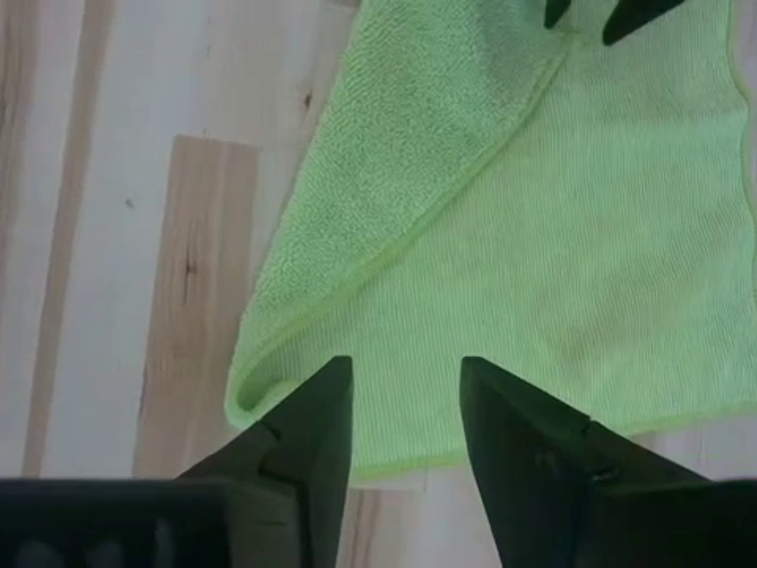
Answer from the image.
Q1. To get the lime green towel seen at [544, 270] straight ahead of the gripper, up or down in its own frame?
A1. Move down.

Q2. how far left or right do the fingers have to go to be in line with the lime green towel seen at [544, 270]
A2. Close to 83 millimeters to the right.

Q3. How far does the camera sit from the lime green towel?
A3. Looks like 257 millimeters.

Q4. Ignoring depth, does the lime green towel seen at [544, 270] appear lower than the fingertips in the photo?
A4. No.

